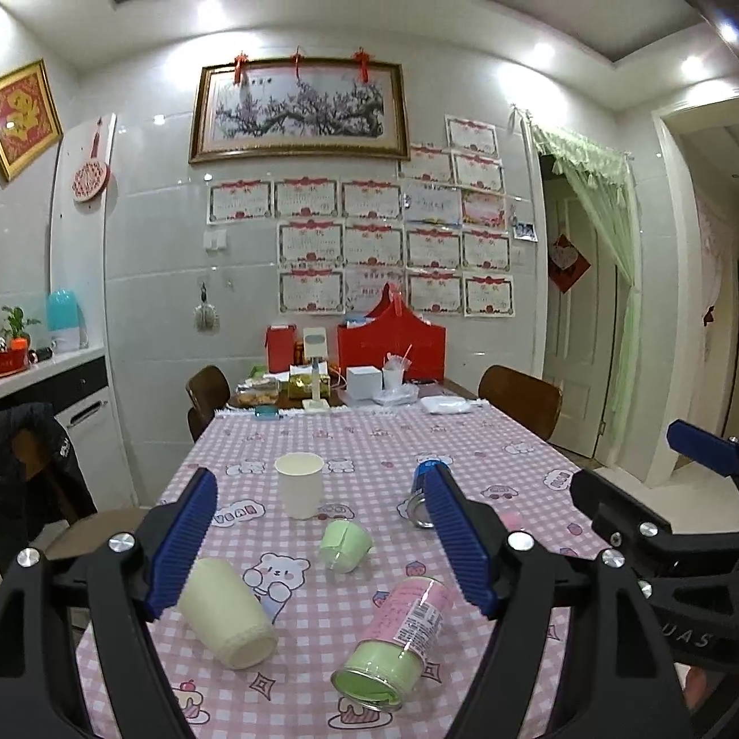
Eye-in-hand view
* **required jaw opening for the white paper cup at (298, 468) (cm):** 6.5
* **measured distance the cream cylindrical cup at (216, 604) to the black jacket at (30, 511) (cm):** 95.7
* **the white box at (365, 381) z-depth (cm):** 109.3
